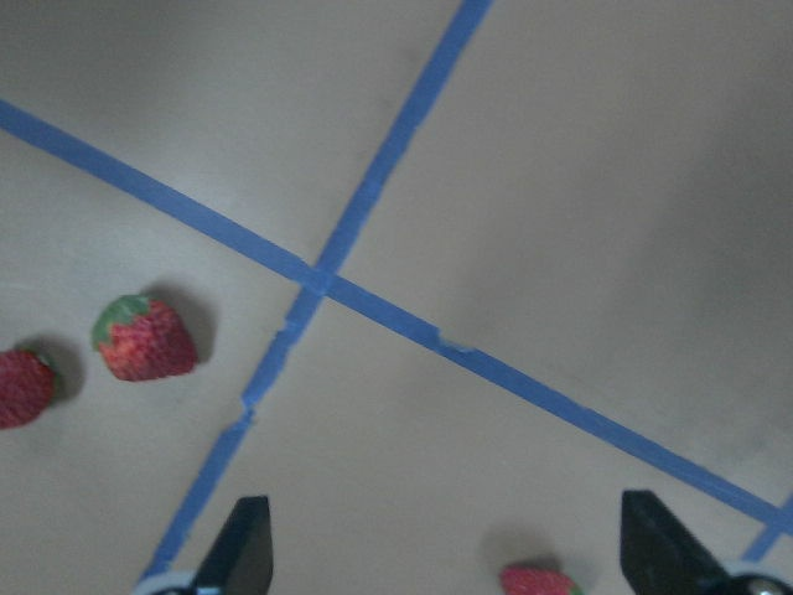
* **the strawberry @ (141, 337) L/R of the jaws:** left
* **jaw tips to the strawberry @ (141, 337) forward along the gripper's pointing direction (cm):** 5
